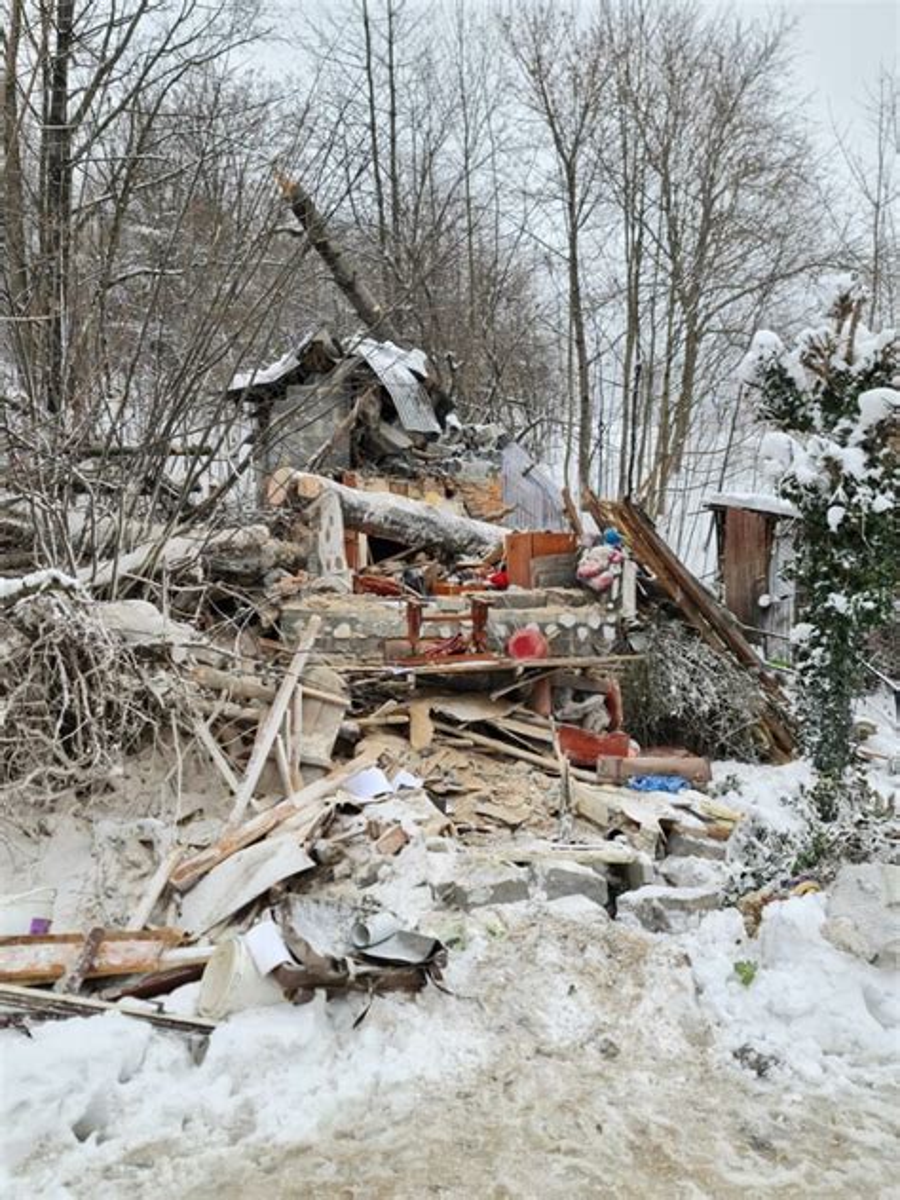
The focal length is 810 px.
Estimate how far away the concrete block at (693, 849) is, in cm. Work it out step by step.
Endpoints: (667, 845), (726, 851)
Actual span ~ 36.2 cm
Apparent span = sqrt((726 - 667)**2 + (851 - 845)**2) = 59 px
Depth = focal length * actual span / apparent span = 810 * 36.2 / 59 = 497.0 cm
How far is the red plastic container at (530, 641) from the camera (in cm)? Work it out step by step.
Endpoints: (506, 645), (548, 645)
Actual span ~ 34.2 cm
Apparent span = 548 - 506 = 42 px
Depth = focal length * actual span / apparent span = 810 * 34.2 / 42 = 659.6 cm
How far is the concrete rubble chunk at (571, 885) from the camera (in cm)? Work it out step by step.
Endpoints: (534, 876), (608, 887)
Actual span ~ 38.1 cm
Apparent span = sqrt((608 - 534)**2 + (887 - 876)**2) = 75 px
Depth = focal length * actual span / apparent span = 810 * 38.1 / 75 = 411.5 cm
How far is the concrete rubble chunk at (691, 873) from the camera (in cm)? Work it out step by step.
Endpoints: (658, 870), (725, 872)
Actual span ~ 37.8 cm
Apparent span = sqrt((725 - 658)**2 + (872 - 870)**2) = 67 px
Depth = focal length * actual span / apparent span = 810 * 37.8 / 67 = 457.0 cm
